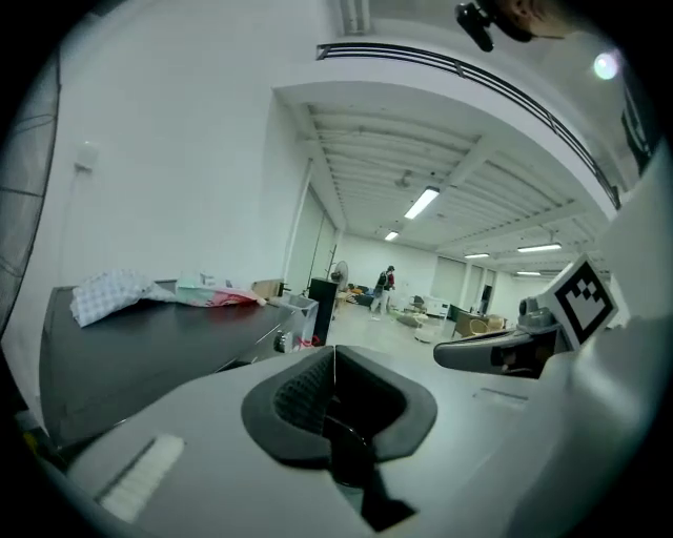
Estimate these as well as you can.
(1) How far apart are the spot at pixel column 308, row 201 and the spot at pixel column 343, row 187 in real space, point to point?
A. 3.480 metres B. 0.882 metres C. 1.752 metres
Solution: B
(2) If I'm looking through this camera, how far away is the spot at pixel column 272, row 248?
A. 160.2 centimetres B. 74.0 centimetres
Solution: A
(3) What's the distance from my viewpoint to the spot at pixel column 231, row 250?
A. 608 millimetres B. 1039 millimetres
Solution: B
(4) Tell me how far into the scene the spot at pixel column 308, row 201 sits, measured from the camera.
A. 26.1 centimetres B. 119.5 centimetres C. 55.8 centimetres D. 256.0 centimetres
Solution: D
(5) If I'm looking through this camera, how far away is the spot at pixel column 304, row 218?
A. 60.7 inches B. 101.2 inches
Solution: B
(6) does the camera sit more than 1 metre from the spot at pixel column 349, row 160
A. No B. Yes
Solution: B
